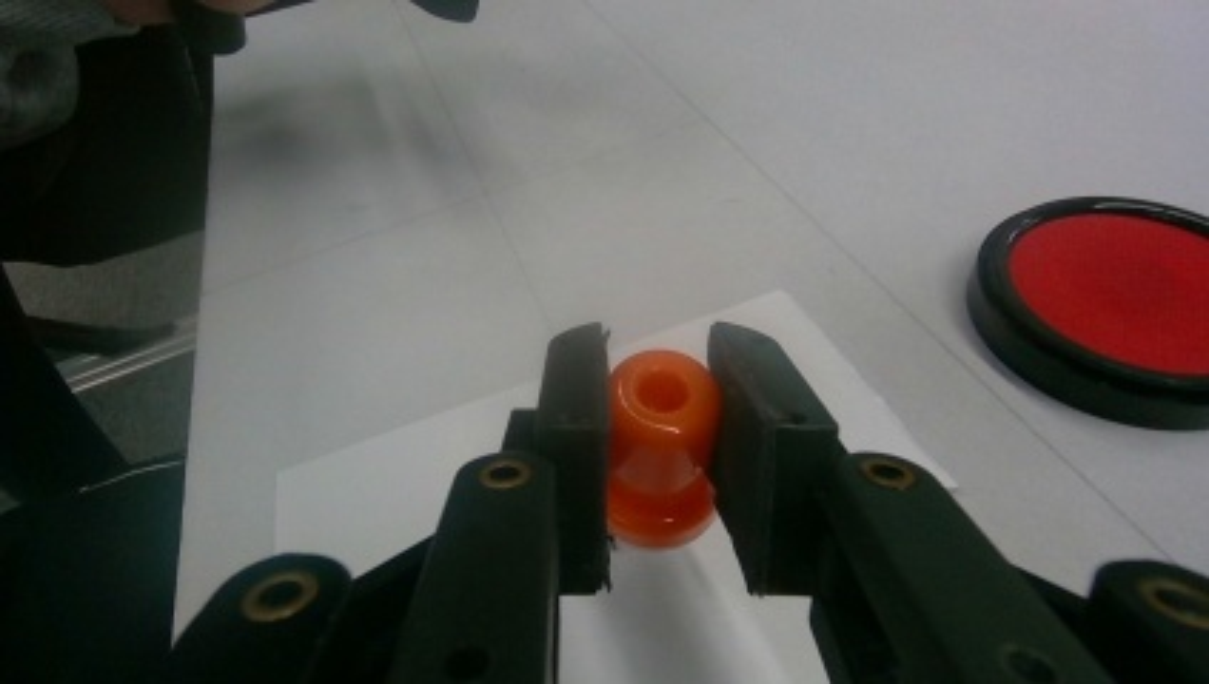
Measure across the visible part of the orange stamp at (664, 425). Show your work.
Physical size ≈ 2.9 cm
Edge pixels: (661, 546), (667, 352)
Apparent size = √((667 − 661)² + (546 − 352)²) = 194 px
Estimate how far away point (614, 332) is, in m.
0.181
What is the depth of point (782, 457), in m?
0.067
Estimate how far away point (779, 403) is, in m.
0.071
